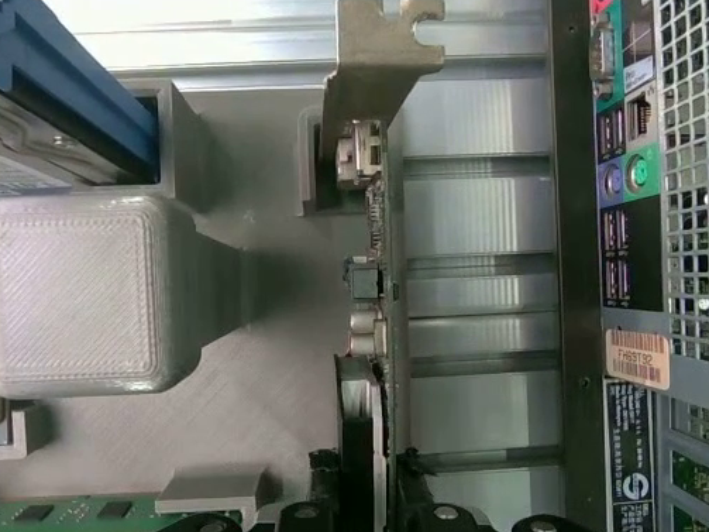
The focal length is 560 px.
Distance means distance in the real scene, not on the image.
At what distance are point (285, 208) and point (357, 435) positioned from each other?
0.345 ft

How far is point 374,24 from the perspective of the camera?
9.8cm

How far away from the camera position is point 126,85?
0.581 ft

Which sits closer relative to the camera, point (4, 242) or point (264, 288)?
point (4, 242)

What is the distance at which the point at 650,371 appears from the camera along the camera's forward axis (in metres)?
0.18

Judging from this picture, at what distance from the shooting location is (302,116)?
0.18 m

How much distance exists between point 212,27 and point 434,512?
198mm

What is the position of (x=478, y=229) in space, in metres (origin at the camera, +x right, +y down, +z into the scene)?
(0.050, -0.015, 0.227)

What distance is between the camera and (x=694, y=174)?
6.25 inches

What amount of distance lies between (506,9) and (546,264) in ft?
0.34

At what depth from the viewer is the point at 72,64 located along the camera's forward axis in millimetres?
120

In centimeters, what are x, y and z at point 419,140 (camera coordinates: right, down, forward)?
(2.6, -5.0, 22.6)

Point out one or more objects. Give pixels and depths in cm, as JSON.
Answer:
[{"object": "graphics card", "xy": [364, 490], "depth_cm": 13.8}, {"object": "silvery bracket", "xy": [378, 59], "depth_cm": 9.9}]

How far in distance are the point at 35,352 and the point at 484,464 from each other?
0.19m

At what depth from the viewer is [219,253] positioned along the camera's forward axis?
166 millimetres

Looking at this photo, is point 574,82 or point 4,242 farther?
point 574,82

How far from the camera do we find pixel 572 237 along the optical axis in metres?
0.21

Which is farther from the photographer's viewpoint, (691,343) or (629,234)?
(629,234)
